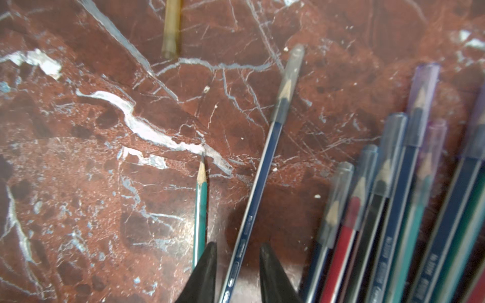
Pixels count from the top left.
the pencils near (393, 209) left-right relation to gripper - Right
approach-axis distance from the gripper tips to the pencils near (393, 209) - 1.1 centimeters
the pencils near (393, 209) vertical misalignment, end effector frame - Up: 1.7 centimeters
